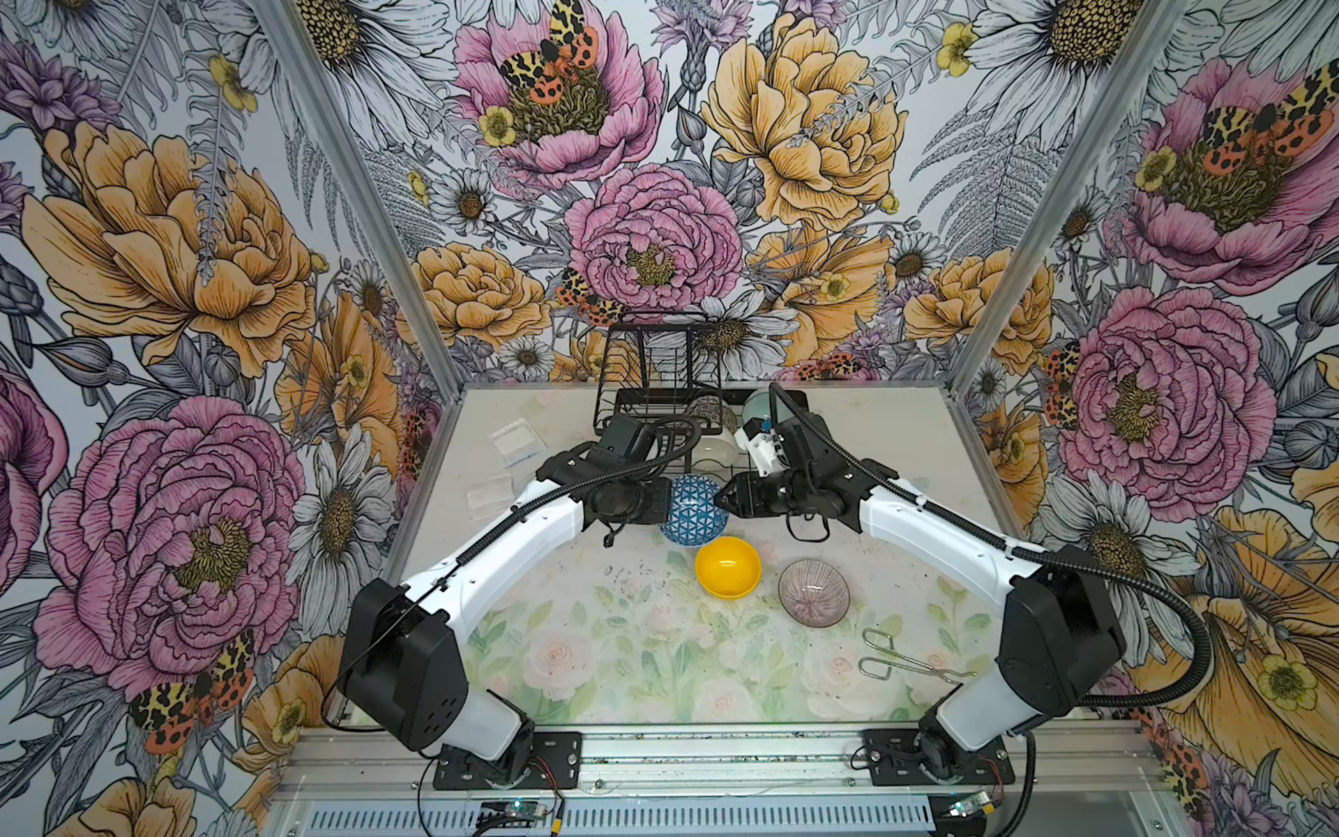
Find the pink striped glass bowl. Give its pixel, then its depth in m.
(812, 592), 0.907 m
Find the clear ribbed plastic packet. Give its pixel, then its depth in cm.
(494, 490), 106.0 cm
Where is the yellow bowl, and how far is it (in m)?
(729, 568), 0.921 m
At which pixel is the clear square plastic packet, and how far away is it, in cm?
(518, 446), 112.0 cm
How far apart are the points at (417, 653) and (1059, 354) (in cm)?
107.6
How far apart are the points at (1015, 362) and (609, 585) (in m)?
0.915
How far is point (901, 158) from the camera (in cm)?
89.4
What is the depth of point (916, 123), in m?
0.857
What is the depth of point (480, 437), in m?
1.129
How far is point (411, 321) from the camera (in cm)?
108.7
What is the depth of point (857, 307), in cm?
112.0
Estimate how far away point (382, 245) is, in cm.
96.4
